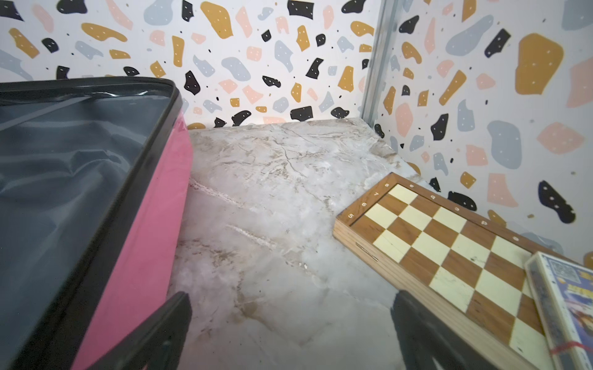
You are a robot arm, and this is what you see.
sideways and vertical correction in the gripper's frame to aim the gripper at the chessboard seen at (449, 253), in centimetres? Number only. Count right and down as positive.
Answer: +14.3, +5.0
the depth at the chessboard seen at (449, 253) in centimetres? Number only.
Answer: 19.0
